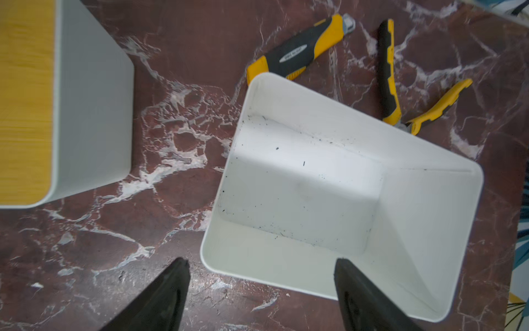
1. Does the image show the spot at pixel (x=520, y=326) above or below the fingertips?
Below
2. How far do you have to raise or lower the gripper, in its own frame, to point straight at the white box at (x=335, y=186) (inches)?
1.8 in down
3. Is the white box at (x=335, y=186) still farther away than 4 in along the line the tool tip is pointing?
Yes
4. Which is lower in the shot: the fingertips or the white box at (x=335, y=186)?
The fingertips
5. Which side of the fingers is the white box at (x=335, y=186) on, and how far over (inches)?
3.7 in right
